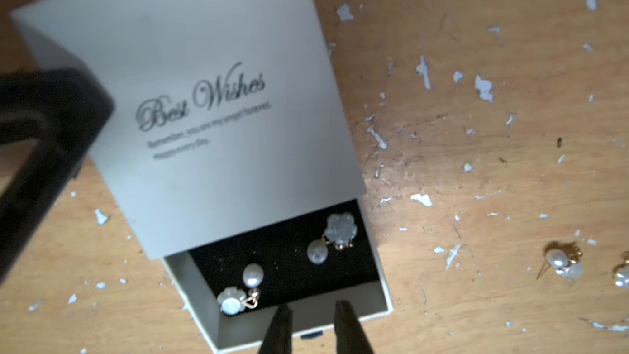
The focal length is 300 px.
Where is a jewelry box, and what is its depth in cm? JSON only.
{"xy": [196, 43], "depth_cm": 8.1}
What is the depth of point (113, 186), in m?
0.10
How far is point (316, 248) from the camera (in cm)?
11.7
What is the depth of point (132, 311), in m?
0.16
